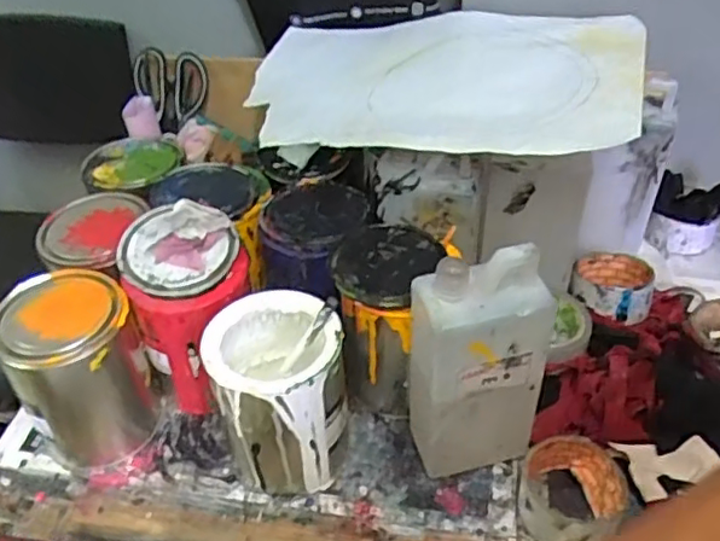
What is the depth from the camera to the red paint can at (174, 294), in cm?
65.4
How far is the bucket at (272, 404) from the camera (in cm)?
60.1
